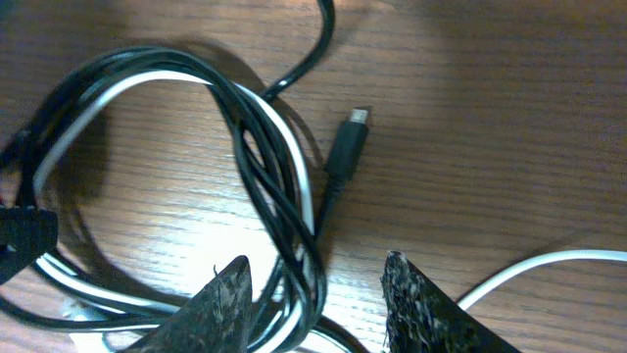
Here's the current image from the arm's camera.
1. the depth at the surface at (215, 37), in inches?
about 5.3 in
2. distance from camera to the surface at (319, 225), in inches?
about 5.0 in
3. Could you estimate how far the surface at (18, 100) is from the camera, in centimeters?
about 14.4 cm
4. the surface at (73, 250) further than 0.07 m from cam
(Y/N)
Y
